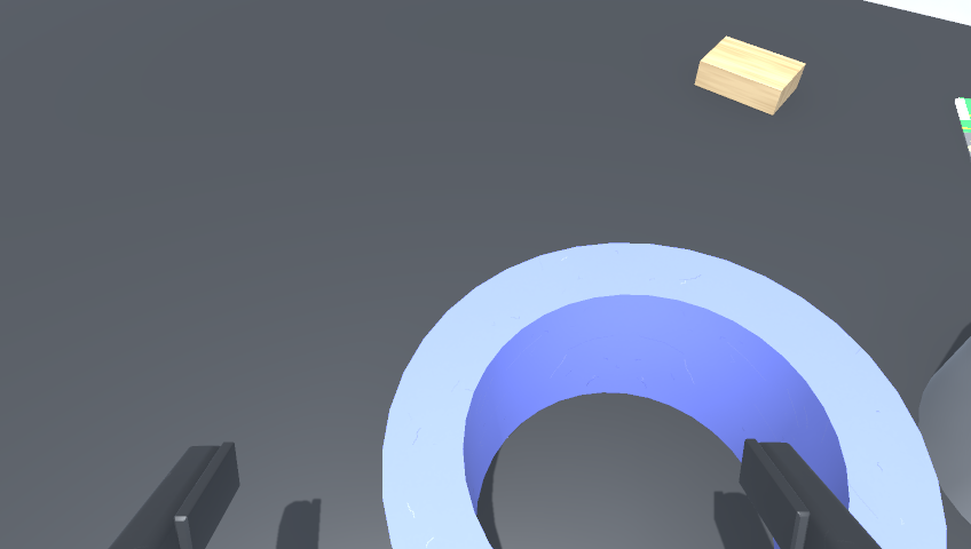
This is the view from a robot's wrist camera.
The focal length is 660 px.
(1) Where along the depth axis is the roll of tape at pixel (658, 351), counting from the camera, in inches?
Solution: approx. 6.9 inches
(2) Where along the depth axis is the spot at pixel (554, 368), counting from the camera, in inches?
Solution: approx. 7.0 inches
(3) Where along the depth axis is the spot at pixel (601, 87), counting from the camera, in inches?
Solution: approx. 11.4 inches
(4) Where along the depth axis is the block, counting from the camera, in inches?
Solution: approx. 10.6 inches
(5) Where along the depth axis is the spot at pixel (697, 0), counting from the camera, in inches?
Solution: approx. 13.1 inches
(6) Tell me the horizontal and vertical moves to align the end effector with the roll of tape. (in inches)
Solution: right by 1.8 inches; up by 0.2 inches
(7) the move, not forward, that aims the claw at the block, in inches?
Solution: right by 4.3 inches; up by 2.8 inches
